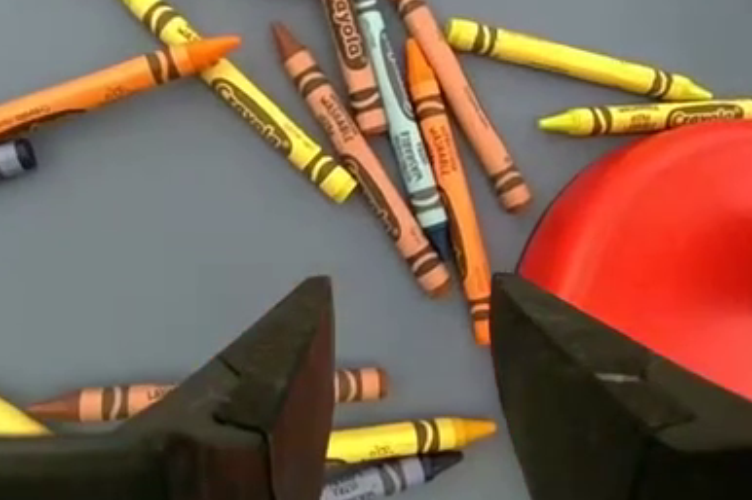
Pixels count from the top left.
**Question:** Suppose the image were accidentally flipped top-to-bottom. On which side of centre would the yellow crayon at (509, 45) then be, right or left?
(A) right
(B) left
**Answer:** A

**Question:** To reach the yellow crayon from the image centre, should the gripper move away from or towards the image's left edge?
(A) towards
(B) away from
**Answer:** B

